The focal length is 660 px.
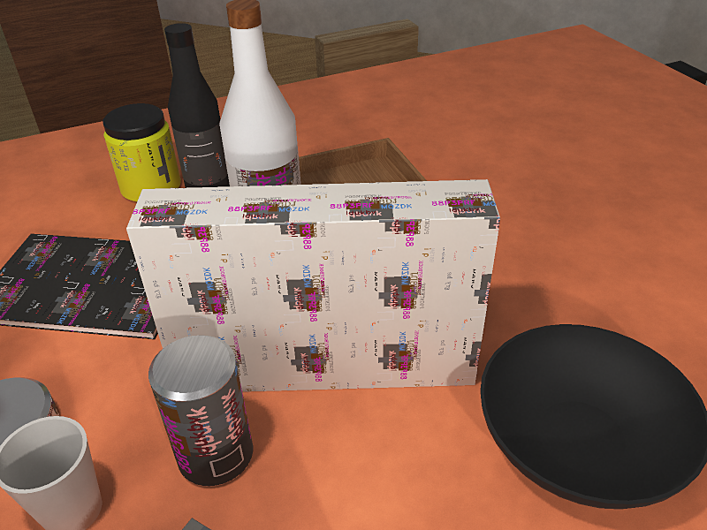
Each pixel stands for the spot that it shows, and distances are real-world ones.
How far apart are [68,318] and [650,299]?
2.072 ft

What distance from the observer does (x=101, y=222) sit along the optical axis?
85.1 centimetres

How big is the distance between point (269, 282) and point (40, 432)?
214 millimetres

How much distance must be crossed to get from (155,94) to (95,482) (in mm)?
1404

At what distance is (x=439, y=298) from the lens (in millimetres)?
557

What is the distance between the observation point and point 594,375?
2.040ft

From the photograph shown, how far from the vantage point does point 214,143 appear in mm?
812

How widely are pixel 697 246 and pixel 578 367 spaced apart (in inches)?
11.12

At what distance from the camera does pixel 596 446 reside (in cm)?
57.3

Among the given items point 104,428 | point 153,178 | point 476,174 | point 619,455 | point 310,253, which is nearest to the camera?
point 310,253

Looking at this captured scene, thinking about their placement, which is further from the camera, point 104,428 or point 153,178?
point 153,178

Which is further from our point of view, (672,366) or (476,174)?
(476,174)

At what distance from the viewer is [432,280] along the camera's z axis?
0.544 meters

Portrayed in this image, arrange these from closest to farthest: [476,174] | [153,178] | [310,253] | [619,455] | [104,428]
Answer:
[310,253]
[619,455]
[104,428]
[153,178]
[476,174]

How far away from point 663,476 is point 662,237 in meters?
0.362

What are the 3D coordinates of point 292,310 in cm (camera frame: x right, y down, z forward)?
(-5.3, 3.9, 56.3)

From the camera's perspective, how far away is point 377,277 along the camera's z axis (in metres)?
0.541

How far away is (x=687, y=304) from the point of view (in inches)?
28.06

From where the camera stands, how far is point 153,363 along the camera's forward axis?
19.72 inches

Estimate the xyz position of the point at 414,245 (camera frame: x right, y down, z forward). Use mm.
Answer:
(49, -16, 520)

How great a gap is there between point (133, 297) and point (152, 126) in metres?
0.231

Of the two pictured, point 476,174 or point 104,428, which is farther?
point 476,174

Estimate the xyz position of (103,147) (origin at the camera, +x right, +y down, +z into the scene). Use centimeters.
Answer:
(-38.1, -18.0, 100.0)
